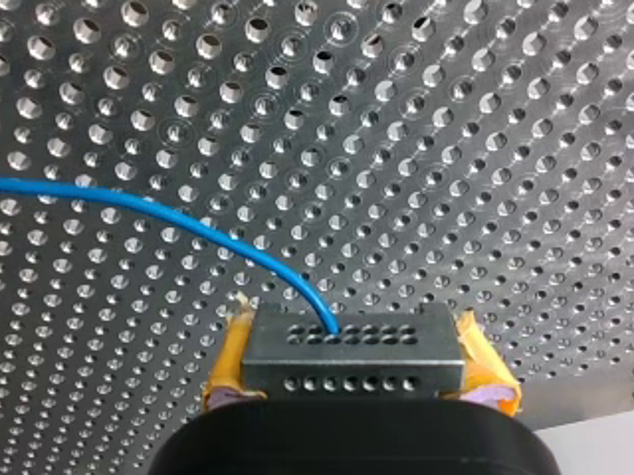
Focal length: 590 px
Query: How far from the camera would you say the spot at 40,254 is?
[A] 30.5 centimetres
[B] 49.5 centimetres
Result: [A] 30.5 centimetres
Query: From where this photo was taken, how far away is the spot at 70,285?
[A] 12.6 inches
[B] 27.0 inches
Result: [A] 12.6 inches
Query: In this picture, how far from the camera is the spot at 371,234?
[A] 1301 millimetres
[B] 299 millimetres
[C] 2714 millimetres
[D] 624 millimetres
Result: [B] 299 millimetres
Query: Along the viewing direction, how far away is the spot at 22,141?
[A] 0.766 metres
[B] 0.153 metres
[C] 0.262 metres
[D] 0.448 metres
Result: [C] 0.262 metres
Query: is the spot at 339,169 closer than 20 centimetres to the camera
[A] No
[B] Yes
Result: [A] No
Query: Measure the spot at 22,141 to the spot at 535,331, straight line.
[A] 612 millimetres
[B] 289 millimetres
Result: [B] 289 millimetres
